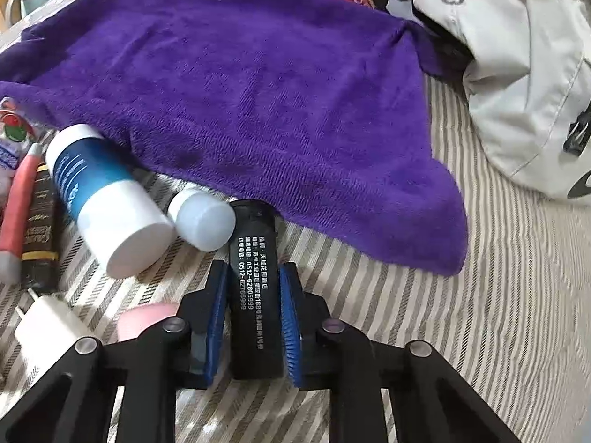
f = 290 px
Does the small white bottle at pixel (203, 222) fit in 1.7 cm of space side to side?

No.

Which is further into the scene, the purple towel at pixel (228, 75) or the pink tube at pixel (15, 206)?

The purple towel lies farther out.

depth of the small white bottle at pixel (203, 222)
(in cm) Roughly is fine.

Looks like 11 cm.

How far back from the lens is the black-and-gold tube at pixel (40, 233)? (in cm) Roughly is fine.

The depth is 12 cm.

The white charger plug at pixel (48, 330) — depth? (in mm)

82 mm or so.

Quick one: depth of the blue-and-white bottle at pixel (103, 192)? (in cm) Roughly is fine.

It's 10 cm away.

